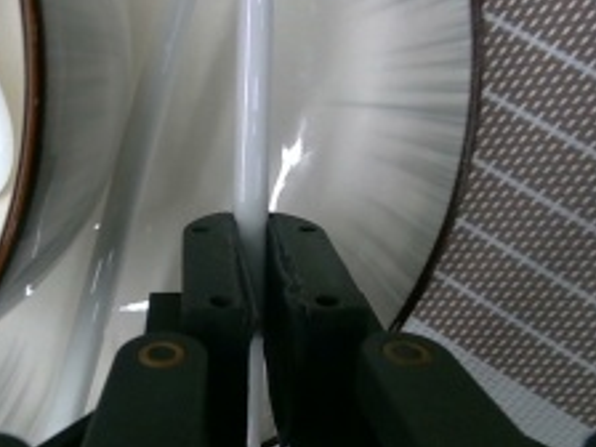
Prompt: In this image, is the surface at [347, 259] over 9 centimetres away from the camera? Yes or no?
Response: Yes.

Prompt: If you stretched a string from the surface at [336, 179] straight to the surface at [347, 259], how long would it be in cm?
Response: Roughly 1.7 centimetres.

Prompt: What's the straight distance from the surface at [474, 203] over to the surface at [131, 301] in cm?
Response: Roughly 8.8 centimetres.

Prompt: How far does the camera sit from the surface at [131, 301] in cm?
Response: Roughly 15.0 centimetres.

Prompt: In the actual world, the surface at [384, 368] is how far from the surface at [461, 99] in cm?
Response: Roughly 5.3 centimetres.

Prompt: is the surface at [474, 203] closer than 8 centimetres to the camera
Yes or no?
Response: No.

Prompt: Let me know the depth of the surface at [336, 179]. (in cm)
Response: Roughly 12.7 centimetres.

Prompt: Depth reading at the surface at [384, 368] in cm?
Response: Roughly 6.9 centimetres.

